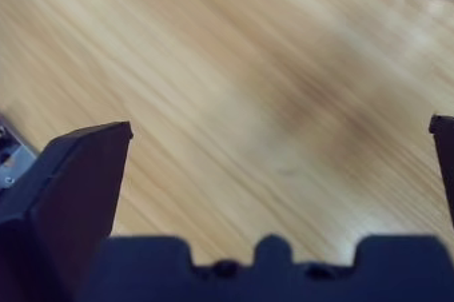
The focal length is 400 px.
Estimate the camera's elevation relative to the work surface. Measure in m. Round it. The lens's height over the work surface is 0.27 m.
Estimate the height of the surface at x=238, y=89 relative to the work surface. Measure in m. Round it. Measured up from the work surface, the surface at x=238, y=89 is at 0.00 m.
